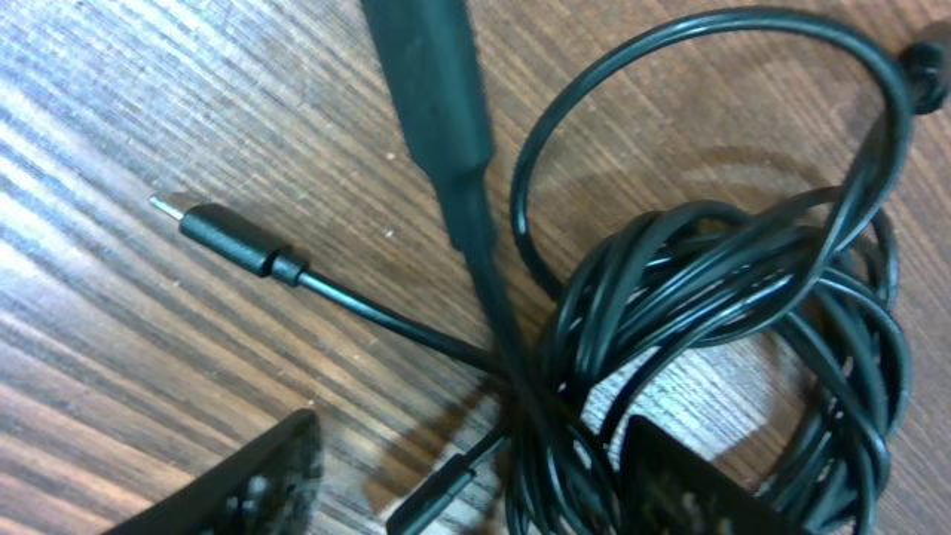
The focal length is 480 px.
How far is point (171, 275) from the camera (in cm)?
9.2
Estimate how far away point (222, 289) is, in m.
0.094
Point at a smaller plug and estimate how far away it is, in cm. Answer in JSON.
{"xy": [213, 223], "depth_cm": 8.2}
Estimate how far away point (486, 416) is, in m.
0.111
